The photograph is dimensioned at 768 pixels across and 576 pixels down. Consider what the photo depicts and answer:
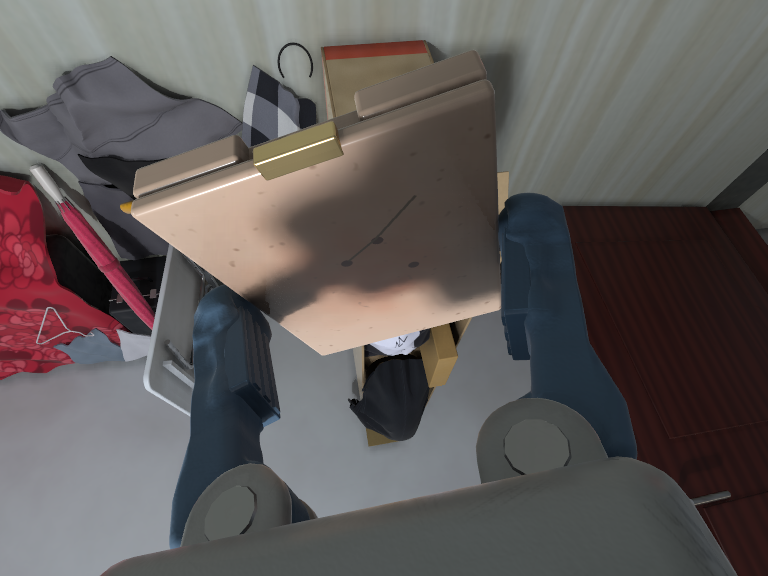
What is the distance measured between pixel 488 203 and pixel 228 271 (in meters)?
0.064

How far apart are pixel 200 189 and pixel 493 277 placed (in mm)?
87

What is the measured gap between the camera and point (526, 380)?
1633mm

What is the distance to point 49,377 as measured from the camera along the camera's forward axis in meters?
1.567

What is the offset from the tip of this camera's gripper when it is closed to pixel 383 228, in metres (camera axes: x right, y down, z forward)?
(0.003, -0.009, -0.024)

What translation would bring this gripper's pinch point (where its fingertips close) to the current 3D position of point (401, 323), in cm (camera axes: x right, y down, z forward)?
(0.9, 1.8, 2.7)

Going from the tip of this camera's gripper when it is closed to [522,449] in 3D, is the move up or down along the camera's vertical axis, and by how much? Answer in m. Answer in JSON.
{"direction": "down", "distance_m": 0.029}

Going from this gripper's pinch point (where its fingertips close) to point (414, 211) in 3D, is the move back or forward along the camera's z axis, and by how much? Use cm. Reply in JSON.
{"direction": "back", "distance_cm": 2.8}

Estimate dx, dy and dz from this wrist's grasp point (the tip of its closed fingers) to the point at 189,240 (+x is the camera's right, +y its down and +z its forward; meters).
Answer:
(-0.039, -0.005, -0.033)

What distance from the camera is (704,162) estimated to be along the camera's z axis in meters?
1.507

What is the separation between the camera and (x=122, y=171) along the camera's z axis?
3.355 feet

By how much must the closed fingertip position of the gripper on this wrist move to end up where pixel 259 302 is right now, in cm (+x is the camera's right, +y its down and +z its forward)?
(-3.3, 0.9, -0.4)

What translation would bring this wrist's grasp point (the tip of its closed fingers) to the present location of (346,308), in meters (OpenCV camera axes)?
(-0.009, 0.012, 0.009)

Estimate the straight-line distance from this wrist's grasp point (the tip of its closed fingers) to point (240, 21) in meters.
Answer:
0.928

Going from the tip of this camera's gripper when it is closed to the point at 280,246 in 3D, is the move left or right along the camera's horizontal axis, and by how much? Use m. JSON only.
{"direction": "left", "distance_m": 0.021}

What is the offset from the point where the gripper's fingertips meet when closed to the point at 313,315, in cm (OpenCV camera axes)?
(-1.9, 1.4, 0.9)

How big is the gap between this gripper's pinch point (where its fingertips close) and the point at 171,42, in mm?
971

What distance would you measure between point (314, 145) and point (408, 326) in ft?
0.300

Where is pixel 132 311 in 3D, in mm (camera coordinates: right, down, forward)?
(-793, 74, 1325)

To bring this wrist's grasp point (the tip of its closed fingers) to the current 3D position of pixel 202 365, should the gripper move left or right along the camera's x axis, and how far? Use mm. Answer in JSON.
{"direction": "left", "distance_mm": 42}
